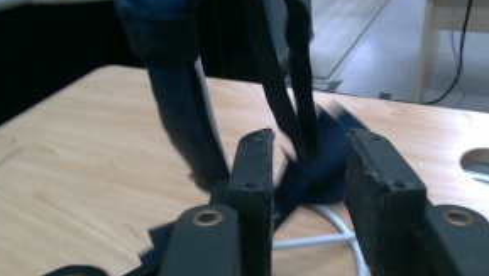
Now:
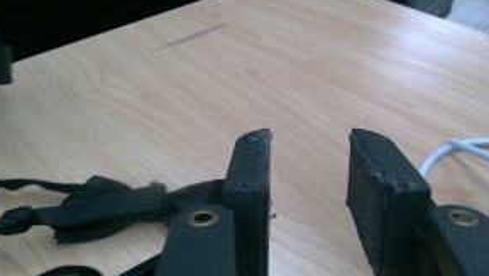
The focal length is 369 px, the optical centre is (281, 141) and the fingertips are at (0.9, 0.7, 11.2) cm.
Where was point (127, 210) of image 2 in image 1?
out of view
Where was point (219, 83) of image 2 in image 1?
[3, 219]
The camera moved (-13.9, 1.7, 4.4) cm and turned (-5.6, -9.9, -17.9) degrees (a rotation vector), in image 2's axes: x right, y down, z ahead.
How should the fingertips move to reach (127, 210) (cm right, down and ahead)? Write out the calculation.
Match in image 1: out of view, so can't triangulate
Depth ≈ 19.7 cm
Right of the camera = (x - centre x) × depth / focal length = (127 - 281) × 19.7 / 369 = -8.2 cm
Down from the camera = (y - centre y) × depth / focal length = (210 - 141) × 19.7 / 369 = 3.7 cm
Offset = (right, down, depth) - fingertips = (-8.2, 3.7, 19.7) - (0.9, 0.7, 11.2) = (-9.1, 3.0, 8.5) cm
Is that point where the fingertips would close? no
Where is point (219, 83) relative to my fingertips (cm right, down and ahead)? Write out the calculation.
Match in image 1: (3, 219)
Lens distortion: small
With the camera's turn undone = (3, 219) rotated by (5.6, 9.9, 17.9) degrees = (89, 106)
Disparity in x = 89 - 219 = -130 px
Pixels from centre = 89 - 281 = -192 px
Depth = (focal length × move right - pixels from centre × move ahead) / disparity = (369 × (-13.9) - (-192) × 4.4) / (-130) = (-5129.1 - (-844.8)) / (-130) = -4284.3 / (-130) = 33.0 cm
Right of the camera = (x - centre x) × depth / focal length = (219 - 281) × 33.0 / 369 = -5.5 cm
Down from the camera = (y - centre y) × depth / focal length = (83 - 141) × 33.0 / 369 = -5.2 cm
Offset = (right, down, depth) - fingertips = (-5.5, -5.2, 33.0) - (0.9, 0.7, 11.2) = (-6.4, -5.9, 21.8) cm
Is that point where the fingertips would close? no
